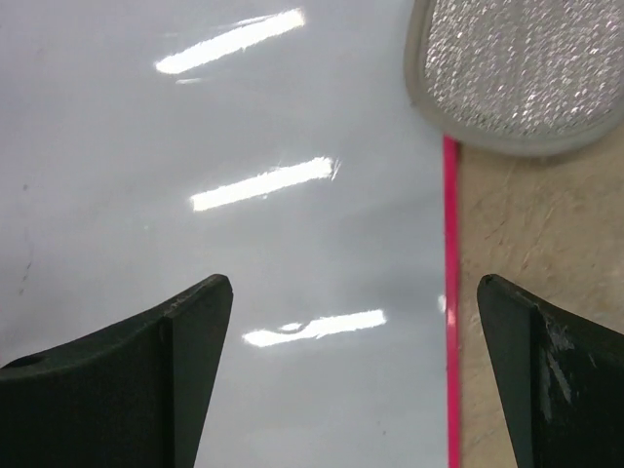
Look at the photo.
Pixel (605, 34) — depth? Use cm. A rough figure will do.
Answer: 16 cm
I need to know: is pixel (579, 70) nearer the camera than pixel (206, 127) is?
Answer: Yes
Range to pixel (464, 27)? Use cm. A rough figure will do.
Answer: 17 cm
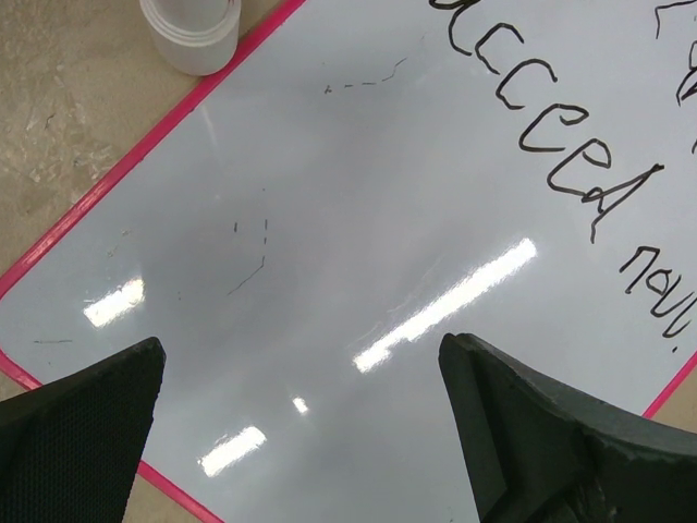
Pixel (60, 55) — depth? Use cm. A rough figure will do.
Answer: 19 cm
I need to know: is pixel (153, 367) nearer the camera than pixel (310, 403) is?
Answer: Yes
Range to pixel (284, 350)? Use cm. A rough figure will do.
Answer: 22 cm
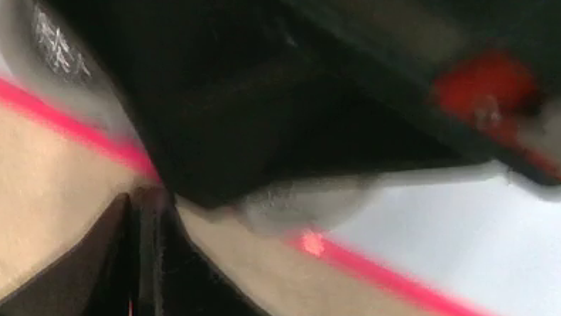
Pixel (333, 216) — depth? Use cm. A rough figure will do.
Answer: 16 cm
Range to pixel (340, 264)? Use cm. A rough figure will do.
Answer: 16 cm
